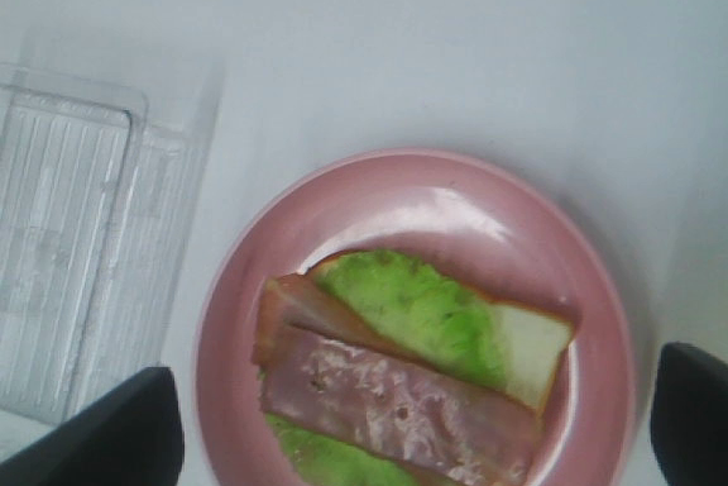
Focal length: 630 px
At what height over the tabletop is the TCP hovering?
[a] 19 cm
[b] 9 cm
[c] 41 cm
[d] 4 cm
[a]
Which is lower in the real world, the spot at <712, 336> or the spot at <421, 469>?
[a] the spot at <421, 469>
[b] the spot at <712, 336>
[b]
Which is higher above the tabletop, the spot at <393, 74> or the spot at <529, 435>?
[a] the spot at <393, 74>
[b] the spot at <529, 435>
[b]
